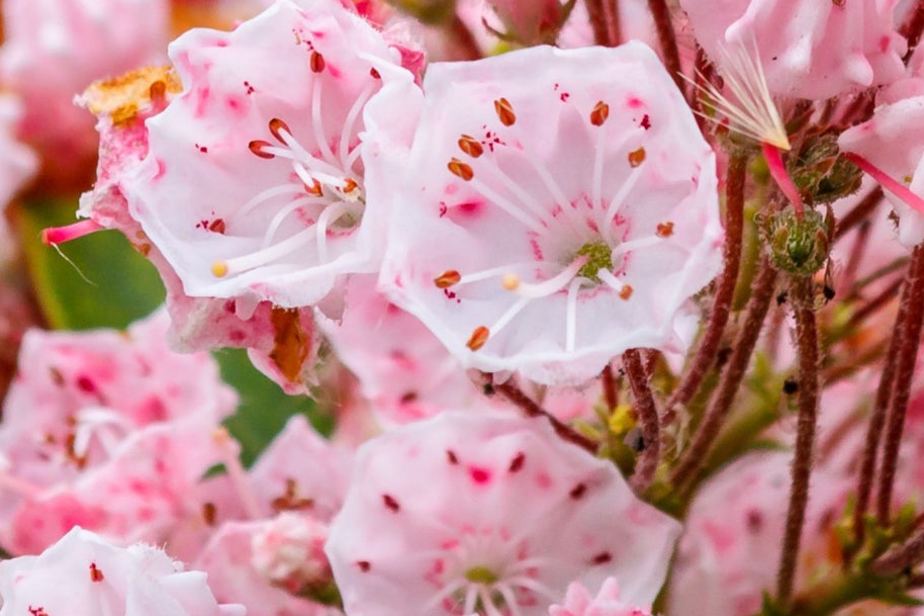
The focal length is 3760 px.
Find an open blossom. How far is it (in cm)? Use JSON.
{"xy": [486, 526], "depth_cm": 25.7}
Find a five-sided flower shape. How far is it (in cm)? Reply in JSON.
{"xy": [551, 210], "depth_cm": 24.6}
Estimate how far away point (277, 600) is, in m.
0.257
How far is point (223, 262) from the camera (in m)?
0.243
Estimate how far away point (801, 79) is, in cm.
23.8
